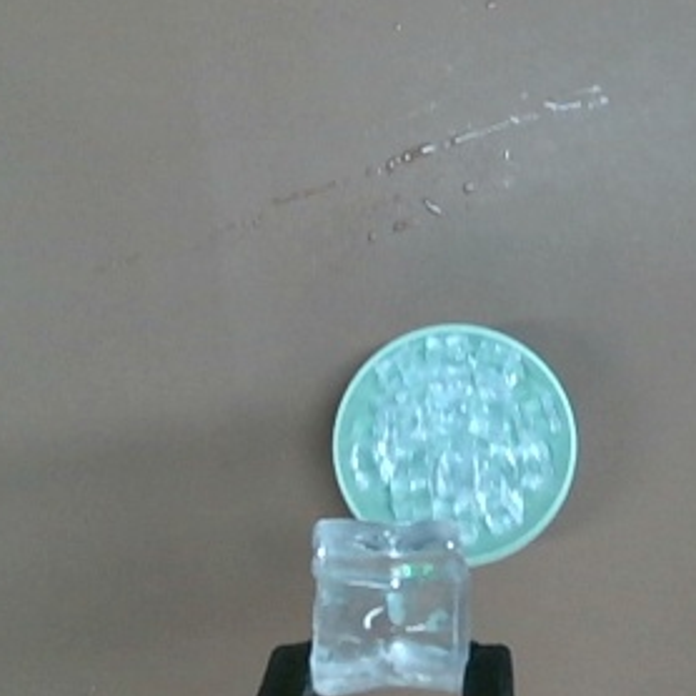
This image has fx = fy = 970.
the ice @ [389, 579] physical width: 2.7cm
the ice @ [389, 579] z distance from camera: 17.5cm
